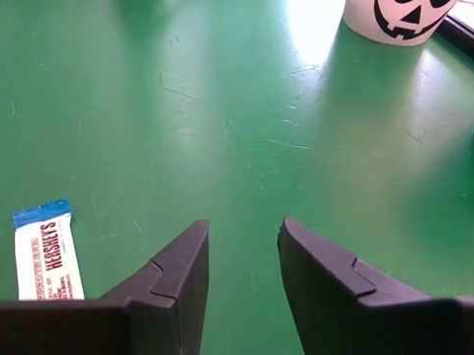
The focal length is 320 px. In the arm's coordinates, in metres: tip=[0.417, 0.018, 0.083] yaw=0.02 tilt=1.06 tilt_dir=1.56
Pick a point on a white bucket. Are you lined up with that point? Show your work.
White bucket: at (399, 23)
Spot straight below the gripper: (227, 313)
Gap right in the picture ≈ 0.198 m
Gap up in the picture ≈ 0.309 m
Picture right, in the arm's axes = (cos(yaw), sin(yaw)) = (cos(0.02), sin(0.02)) = (1.000, 0.020)
Picture up, in the arm's axes = (-sin(yaw), cos(yaw)) = (-0.020, 1.000)
Move = gap right · picture right + gap up · picture up = 0.198 · (1.000, 0.020) + 0.309 · (-0.020, 1.000) = (0.192, 0.313) m
Target = tip + move = (0.417, 0.018) + (0.192, 0.313) = (0.609, 0.331) m
Distance to move = √(0.192² + 0.313²) = 0.367 m
Lined up (within 0.02 m)? 0.367 ≥ 0.02, so no
